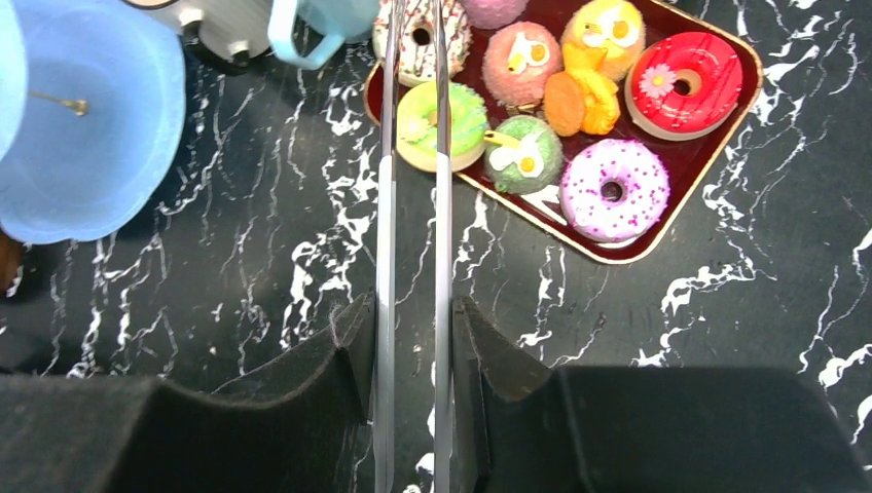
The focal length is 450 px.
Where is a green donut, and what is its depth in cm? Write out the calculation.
Position in the image: (518, 127)
Edge pixels: (485, 154), (561, 154)
Span in the image = 561 - 485 = 76 px
Physical span ~ 5.2 cm
Distance from the camera = focal length * physical span / span in the image = 450 * 5.2 / 76 = 30.8 cm
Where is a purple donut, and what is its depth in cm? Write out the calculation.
Position in the image: (616, 177)
Edge pixels: (560, 191), (668, 191)
Span in the image = 668 - 560 = 108 px
Physical span ~ 6.7 cm
Distance from the camera = focal length * physical span / span in the image = 450 * 6.7 / 108 = 27.9 cm
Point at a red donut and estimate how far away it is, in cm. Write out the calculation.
Position in the image: (682, 87)
Edge pixels: (668, 38), (701, 136)
Span in the image = sqrt((701 - 668)**2 + (136 - 38)**2) = 103 px
Physical span ~ 6.5 cm
Distance from the camera = focal length * physical span / span in the image = 450 * 6.5 / 103 = 28.4 cm
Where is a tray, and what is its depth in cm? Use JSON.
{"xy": [688, 156], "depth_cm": 30.5}
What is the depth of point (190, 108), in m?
0.396
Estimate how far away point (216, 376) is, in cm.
39.2
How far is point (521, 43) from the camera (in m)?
0.299
